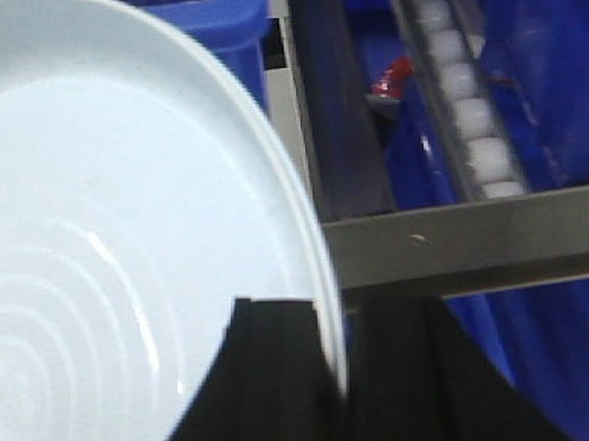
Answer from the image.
Between the surface at <158, 359> and the surface at <331, 388>, the one that comes first in depth is the surface at <331, 388>.
From the lens, the surface at <519, 96> is about 18.5 inches away.
In this image, the depth of the surface at <359, 323> is roughly 4.2 inches.
